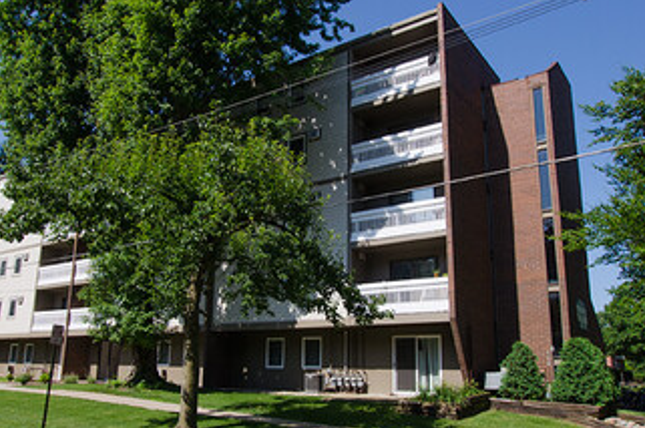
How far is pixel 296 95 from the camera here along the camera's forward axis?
25.0 meters

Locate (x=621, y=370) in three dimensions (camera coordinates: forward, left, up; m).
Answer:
(40.09, -19.89, -10.56)

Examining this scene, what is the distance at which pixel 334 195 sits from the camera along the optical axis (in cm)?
2355

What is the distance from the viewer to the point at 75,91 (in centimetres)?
2211

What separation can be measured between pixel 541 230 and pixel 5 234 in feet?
70.3

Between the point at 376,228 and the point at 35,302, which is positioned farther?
the point at 35,302

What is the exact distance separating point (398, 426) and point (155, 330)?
8.51m

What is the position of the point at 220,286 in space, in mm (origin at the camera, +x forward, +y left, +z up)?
(25762, 4674, -3273)

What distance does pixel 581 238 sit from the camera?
61.0 feet

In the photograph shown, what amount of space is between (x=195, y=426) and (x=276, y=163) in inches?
253

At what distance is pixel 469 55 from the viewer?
2577cm

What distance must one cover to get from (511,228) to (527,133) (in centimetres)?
454

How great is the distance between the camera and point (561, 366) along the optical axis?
19.0 m

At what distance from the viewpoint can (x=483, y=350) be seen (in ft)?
73.0

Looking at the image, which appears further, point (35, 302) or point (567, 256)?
point (35, 302)

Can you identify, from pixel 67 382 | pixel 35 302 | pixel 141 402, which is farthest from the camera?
pixel 35 302

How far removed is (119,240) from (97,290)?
1456 millimetres

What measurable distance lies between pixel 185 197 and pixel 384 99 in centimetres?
1270

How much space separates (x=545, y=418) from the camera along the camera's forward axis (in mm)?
16957

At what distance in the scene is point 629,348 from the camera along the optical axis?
195ft

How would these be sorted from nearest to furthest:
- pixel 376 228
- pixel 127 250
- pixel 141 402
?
pixel 127 250, pixel 141 402, pixel 376 228

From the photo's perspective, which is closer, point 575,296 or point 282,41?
point 282,41

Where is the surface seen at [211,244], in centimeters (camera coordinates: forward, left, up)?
(1262, 246, -67)
